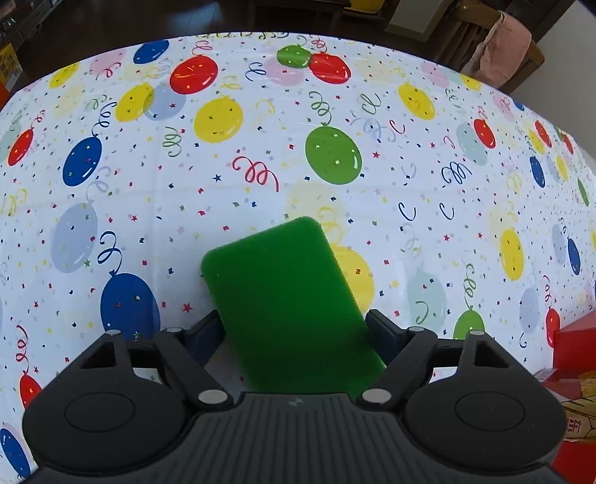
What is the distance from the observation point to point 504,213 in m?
0.222

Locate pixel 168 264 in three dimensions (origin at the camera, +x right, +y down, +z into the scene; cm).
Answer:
(-8.0, 1.1, 16.4)

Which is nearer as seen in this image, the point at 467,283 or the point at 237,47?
the point at 467,283

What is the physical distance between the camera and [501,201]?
22.4cm

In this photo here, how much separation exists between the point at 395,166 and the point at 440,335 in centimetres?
13.6

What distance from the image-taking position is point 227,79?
8.07 inches

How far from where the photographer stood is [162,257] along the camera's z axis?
0.164m

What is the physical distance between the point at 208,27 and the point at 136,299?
68.27 inches

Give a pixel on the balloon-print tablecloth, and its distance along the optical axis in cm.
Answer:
(224,179), 18.3 cm

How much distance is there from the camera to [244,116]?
19.8 centimetres

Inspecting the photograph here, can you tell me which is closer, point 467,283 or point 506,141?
point 467,283

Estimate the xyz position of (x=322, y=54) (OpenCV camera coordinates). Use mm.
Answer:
(26, -193, 230)

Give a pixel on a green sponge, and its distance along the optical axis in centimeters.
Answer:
(283, 294), 12.9 centimeters

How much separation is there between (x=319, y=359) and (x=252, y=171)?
0.130m

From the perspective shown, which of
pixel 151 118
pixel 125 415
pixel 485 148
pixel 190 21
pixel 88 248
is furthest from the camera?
pixel 190 21

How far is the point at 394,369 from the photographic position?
0.071 metres

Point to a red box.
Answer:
(574, 372)

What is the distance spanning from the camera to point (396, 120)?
8.73 inches

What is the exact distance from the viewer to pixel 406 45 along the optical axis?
53.20 inches

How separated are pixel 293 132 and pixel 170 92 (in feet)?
0.377
